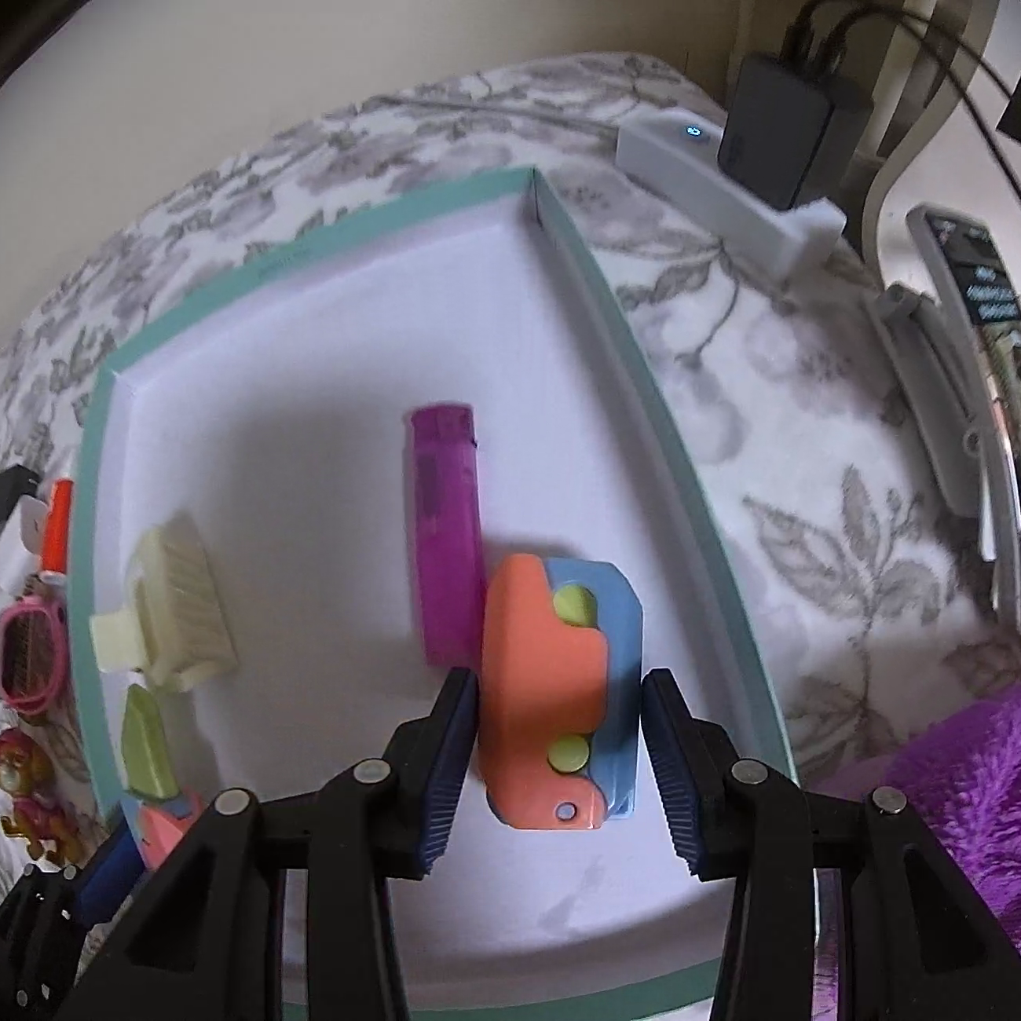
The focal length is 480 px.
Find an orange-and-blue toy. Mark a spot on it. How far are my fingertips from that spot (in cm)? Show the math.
Where the fingertips would meet: pixel (559, 686), depth ≈ 12.9 cm
Orange-and-blue toy: pixel (558, 692), depth ≈ 11.2 cm
Ahead = object depth - fingertip depth = 11.2 - 12.9 = -1.7 cm
Right of the fingertips ≈ 0.0 cm
Down from the fingertips ≈ -0.4 cm
Total distance = √(ahead² + right² + down²) = √((-1.7)² + 0.0² + (-0.4)²) = 1.7 cm
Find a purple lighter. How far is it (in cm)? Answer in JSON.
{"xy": [446, 535], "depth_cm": 13.7}
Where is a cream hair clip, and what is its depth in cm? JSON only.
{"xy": [170, 605], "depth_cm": 11.4}
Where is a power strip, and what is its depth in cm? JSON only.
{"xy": [727, 185], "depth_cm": 15.2}
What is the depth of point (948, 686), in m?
0.13
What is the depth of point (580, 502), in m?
0.15
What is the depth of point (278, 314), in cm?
17.3
